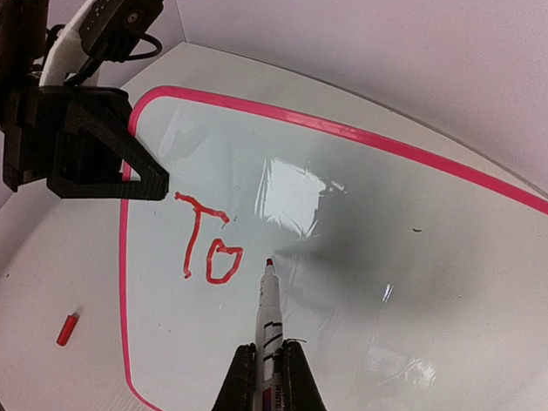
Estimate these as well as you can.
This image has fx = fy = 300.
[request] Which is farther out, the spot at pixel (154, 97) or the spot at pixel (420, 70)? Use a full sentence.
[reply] Of the pair the spot at pixel (154, 97) and the spot at pixel (420, 70), the one farther out is the spot at pixel (420, 70).
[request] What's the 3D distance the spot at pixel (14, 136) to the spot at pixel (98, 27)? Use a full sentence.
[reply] The distance from the spot at pixel (14, 136) to the spot at pixel (98, 27) is 82 mm.
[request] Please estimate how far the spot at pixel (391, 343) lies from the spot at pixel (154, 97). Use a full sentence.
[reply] The spot at pixel (391, 343) and the spot at pixel (154, 97) are 193 mm apart.
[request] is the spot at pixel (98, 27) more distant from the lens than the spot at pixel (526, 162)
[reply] nope
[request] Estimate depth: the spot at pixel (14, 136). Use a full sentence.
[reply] In camera coordinates, the spot at pixel (14, 136) has a depth of 128 mm.
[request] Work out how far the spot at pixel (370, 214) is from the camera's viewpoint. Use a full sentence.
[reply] The camera sees the spot at pixel (370, 214) at a depth of 136 mm.
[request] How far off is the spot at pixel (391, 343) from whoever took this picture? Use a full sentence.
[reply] The z-distance from the camera to the spot at pixel (391, 343) is 147 mm.
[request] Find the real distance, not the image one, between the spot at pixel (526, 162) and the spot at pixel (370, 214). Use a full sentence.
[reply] The vector from the spot at pixel (526, 162) to the spot at pixel (370, 214) has a length of 450 mm.
